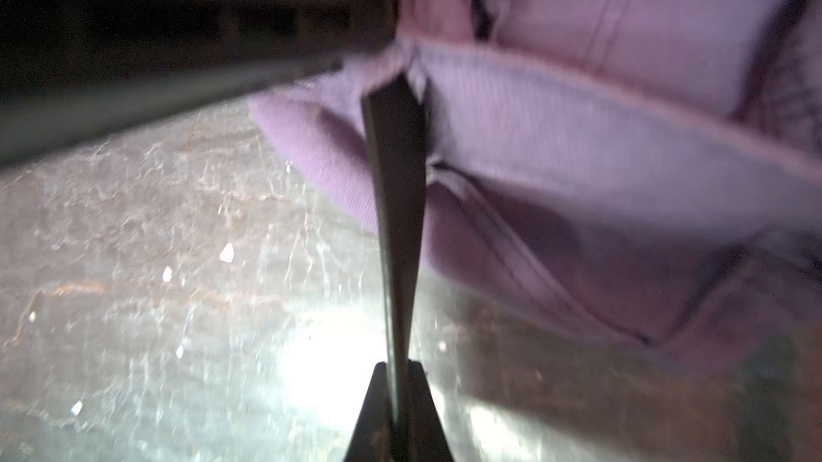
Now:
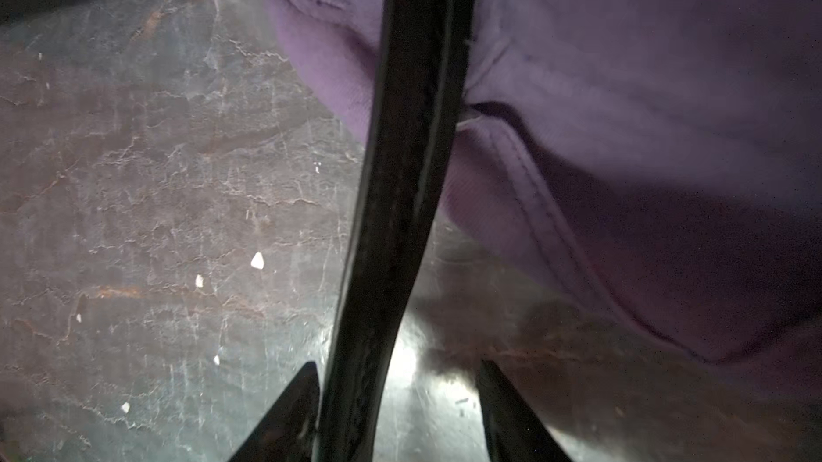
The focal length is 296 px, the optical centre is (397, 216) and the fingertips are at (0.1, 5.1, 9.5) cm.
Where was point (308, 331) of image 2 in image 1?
[272, 318]
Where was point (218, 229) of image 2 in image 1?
[190, 224]
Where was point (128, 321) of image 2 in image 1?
[88, 318]
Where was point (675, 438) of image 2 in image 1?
[581, 393]
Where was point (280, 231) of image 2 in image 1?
[251, 224]
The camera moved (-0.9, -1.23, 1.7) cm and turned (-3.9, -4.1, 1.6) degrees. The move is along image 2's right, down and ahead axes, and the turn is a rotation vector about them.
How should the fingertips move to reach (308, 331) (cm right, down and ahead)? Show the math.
Same point in image 1: (272, 318)
Lens distortion: small
With the camera's turn undone = (272, 318) rotated by (3.9, 4.1, -1.6) degrees = (301, 297)
Disparity in y = 297 − 331 = -34 px
Pixels from centre = 297 − 216 = 81 px
Depth = (focal length × move down − pixels from centre × move ahead) / disparity = (296 × (-1.23) − 81 × 1.7) / (-34) = (-364.08 − 137.7) / (-34) = -501.78 / (-34) = 14.8 cm
Right of the camera ≈ -4.5 cm
Down from the camera ≈ 5.4 cm
Offset = (right, down, depth) − fingertips = (-4.5, 5.4, 14.8) − (0.1, 5.1, 9.5) = (-4.6, 0.3, 5.3) cm
Between the fingers? no
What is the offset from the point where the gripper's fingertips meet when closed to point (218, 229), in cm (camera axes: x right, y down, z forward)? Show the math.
Same point in image 1: (190, 224)
Lens distortion: small
With the camera's turn undone = (190, 224) rotated by (3.9, 4.1, -1.6) degrees = (220, 209)
Disparity in y = 209 − 229 = -20 px
Pixels from centre = 209 − 216 = -7 px
Depth = (focal length × move down − pixels from centre × move ahead) / disparity = (296 × (-1.23) − (-7) × 1.7) / (-20) = (-364.08 − (-11.9)) / (-20) = -352.18 / (-20) = 17.6 cm
Right of the camera = (x − centre x) × depth / focal length = (218 − 397) × 17.6 / 296 = -10.6 cm
Down from the camera = (y − centre y) × depth / focal length = (229 − 216) × 17.6 / 296 = 0.8 cm
Offset = (right, down, depth) − fingertips = (-10.6, 0.8, 17.6) − (0.1, 5.1, 9.5) = (-10.7, -4.3, 8.1) cm
Between the fingers? no
